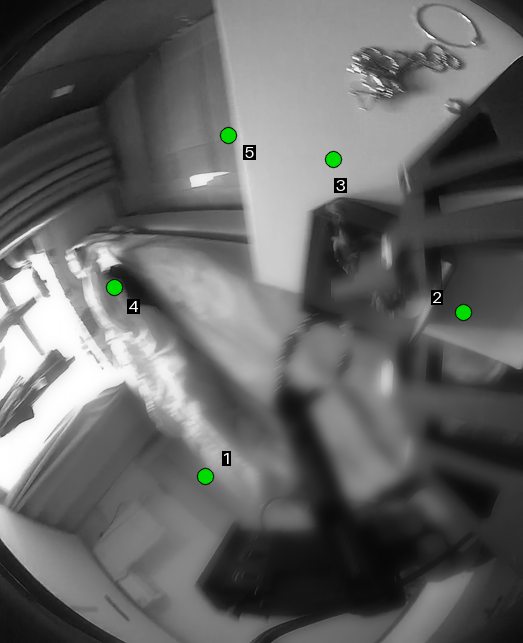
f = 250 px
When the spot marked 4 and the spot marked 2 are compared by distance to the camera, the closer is the spot marked 2.
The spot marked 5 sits 655 mm from the camera.
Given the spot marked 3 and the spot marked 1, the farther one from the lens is the spot marked 1.
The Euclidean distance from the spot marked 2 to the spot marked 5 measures 838 mm.
